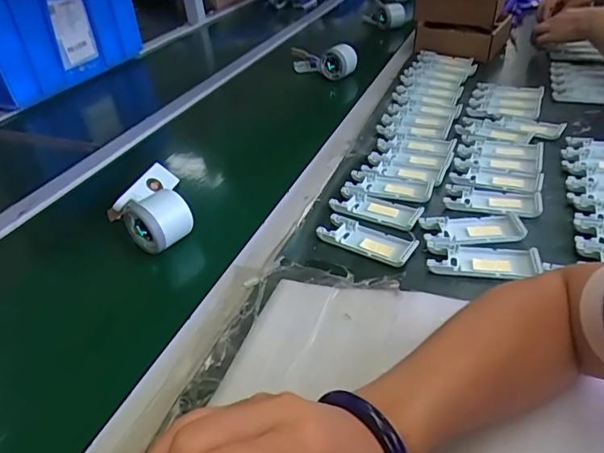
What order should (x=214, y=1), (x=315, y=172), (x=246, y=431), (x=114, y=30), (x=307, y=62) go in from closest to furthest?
(x=246, y=431) → (x=315, y=172) → (x=307, y=62) → (x=114, y=30) → (x=214, y=1)

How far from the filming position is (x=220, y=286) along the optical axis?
0.467 m

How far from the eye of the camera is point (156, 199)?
21.38 inches

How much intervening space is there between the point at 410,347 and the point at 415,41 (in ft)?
2.460

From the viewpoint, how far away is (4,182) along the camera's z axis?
3.216 ft

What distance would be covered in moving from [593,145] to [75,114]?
100.1cm

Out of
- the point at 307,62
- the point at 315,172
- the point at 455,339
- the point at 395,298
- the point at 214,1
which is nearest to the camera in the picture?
the point at 455,339

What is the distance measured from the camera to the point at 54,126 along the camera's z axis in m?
1.026

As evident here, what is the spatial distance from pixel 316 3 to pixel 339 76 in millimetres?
785

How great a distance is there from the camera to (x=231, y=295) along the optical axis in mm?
456

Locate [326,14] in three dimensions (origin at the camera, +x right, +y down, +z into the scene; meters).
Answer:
(0.086, -0.730, 1.649)

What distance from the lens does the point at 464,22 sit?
36.92 inches

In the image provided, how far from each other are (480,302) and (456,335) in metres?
0.035

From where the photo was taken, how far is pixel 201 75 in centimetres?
165.3

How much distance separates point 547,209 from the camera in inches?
20.81

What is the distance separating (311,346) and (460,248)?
197 mm

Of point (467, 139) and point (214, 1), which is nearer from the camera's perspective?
point (467, 139)

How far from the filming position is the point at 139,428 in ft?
1.147

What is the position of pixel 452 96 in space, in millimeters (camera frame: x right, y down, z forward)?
(255, -220, 809)

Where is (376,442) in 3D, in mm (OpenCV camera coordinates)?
(36, 105, 234)

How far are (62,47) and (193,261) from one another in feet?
2.290

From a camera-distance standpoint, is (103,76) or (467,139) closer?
(467,139)

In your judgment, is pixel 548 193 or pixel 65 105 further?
pixel 65 105
